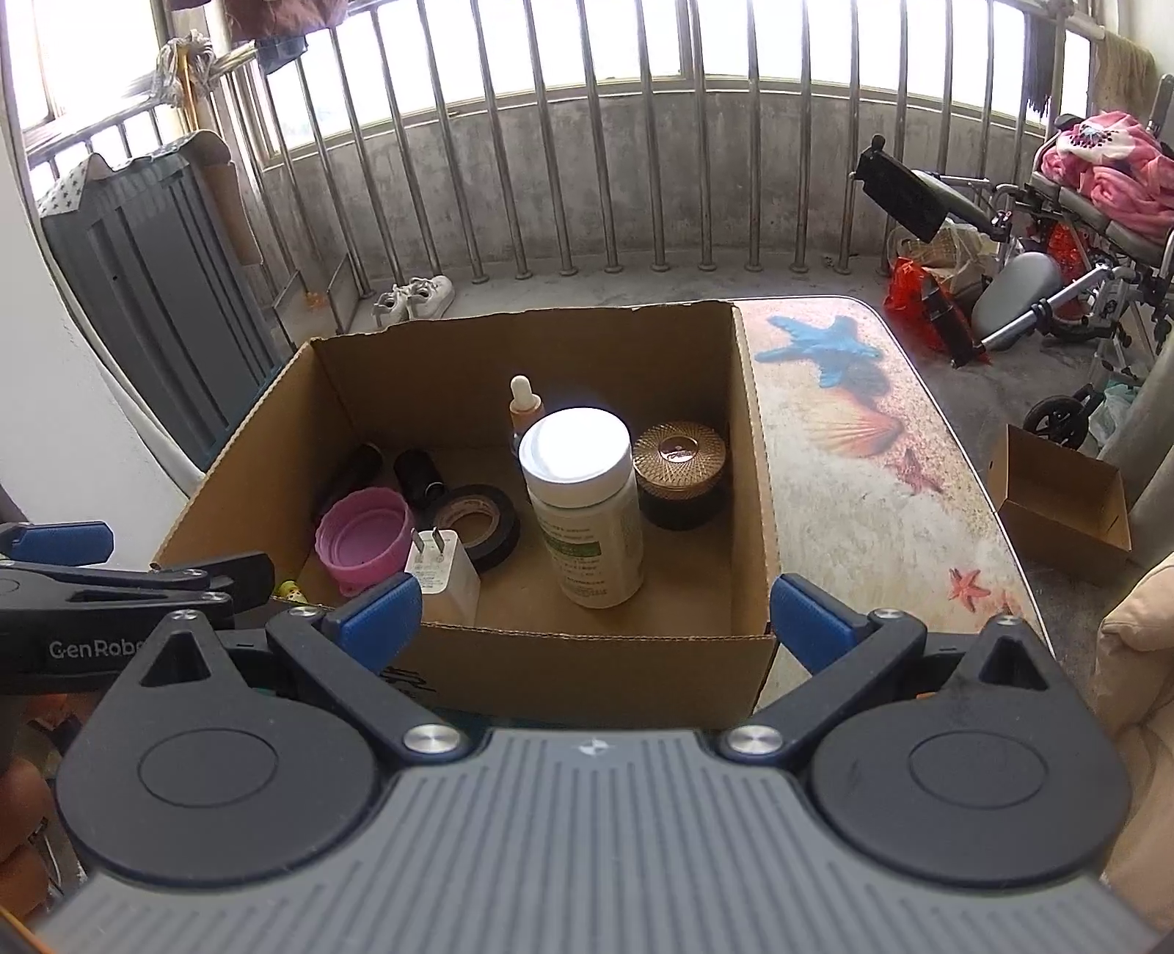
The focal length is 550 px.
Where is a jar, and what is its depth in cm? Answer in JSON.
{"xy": [572, 455], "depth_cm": 24.6}
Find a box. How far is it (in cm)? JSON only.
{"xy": [682, 654], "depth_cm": 17.4}
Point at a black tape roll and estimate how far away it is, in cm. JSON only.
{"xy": [495, 541], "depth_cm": 33.6}
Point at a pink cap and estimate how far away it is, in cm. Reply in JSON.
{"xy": [365, 534], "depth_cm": 35.6}
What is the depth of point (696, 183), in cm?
147.0
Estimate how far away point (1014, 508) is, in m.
0.724
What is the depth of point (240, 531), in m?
0.287
